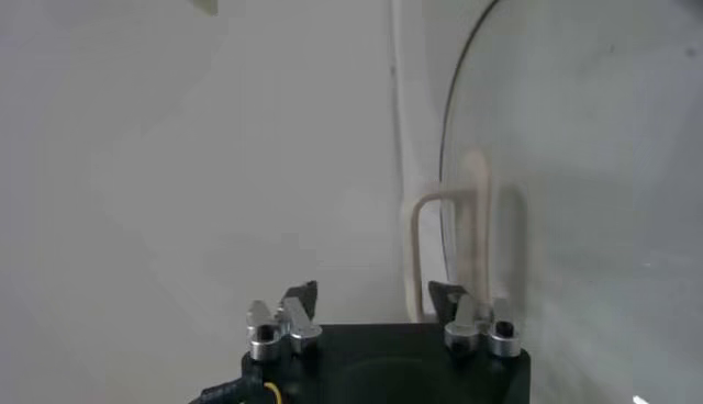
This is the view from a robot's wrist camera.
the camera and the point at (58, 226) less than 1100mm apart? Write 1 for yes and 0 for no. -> 1
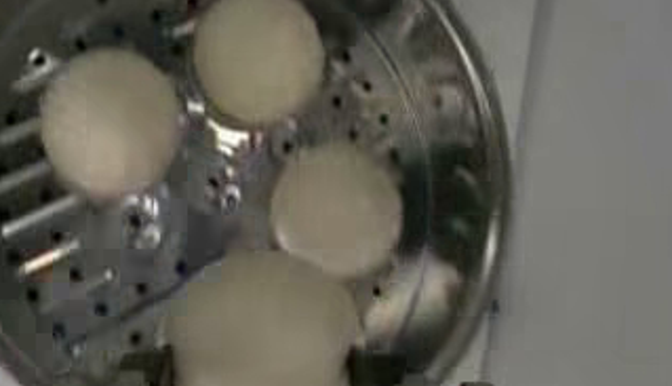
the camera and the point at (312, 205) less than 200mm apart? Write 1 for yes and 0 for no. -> 0
